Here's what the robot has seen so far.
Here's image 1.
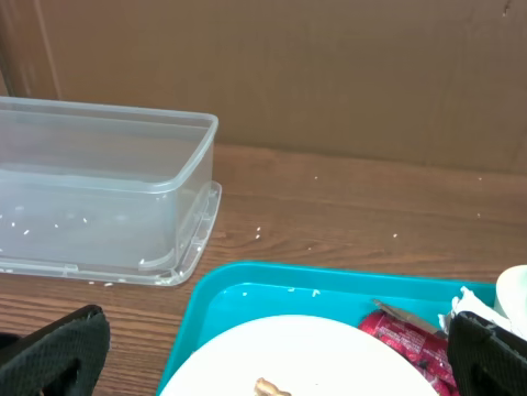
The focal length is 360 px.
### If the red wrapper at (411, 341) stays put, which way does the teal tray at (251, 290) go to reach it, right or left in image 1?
Right.

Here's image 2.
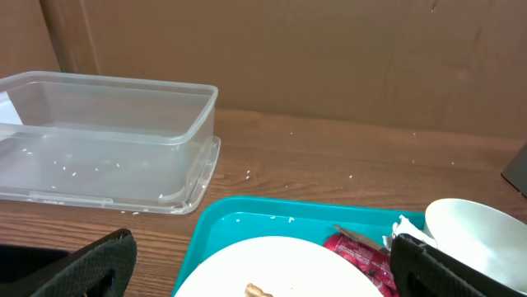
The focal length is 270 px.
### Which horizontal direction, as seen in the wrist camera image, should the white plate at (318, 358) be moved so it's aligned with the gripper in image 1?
Left.

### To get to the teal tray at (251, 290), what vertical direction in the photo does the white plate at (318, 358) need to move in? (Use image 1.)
Up.

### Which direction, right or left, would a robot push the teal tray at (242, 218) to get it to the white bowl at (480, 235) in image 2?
Right.

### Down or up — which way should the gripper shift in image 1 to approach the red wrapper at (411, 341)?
Down.

